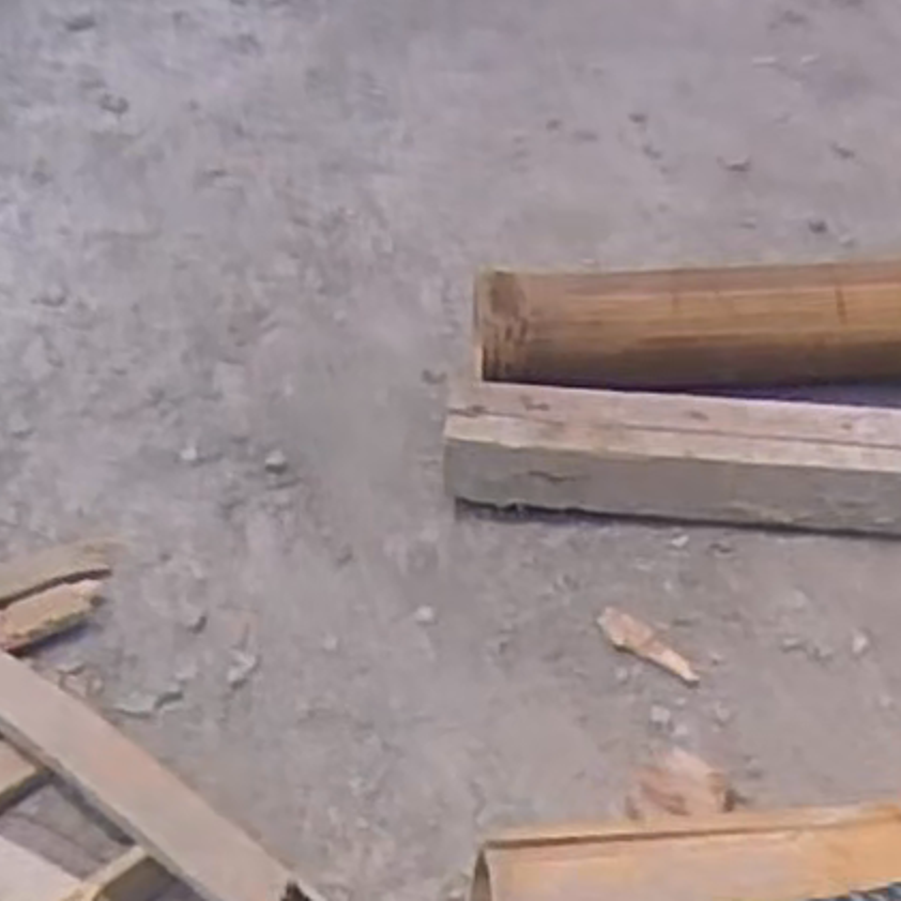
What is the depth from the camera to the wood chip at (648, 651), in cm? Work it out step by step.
Edge pixels: (597, 623), (700, 675)
Physical size across the line of sight ≈ 5.0 cm
Apparent size = √((700 − 597)² + (675 − 623)²) = 115 px
Focal length ≈ 1420 px
Distance = focal length × physical size / apparent size = 1420 × 5.0 / 115 = 61.7 cm
